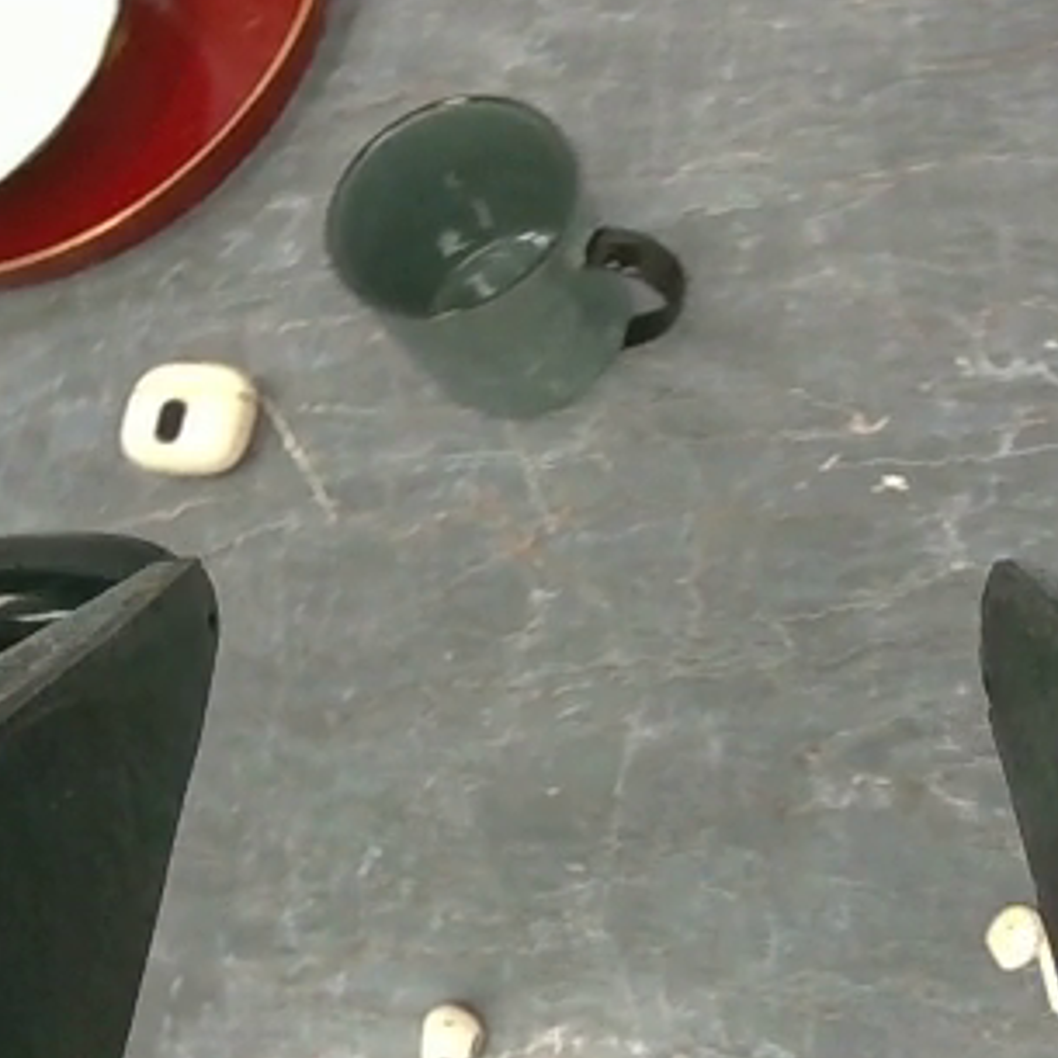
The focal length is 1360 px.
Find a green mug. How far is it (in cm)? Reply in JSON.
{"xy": [466, 237], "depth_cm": 51.4}
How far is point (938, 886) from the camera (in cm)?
40.8
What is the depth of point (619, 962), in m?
0.42
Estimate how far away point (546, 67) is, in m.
0.59
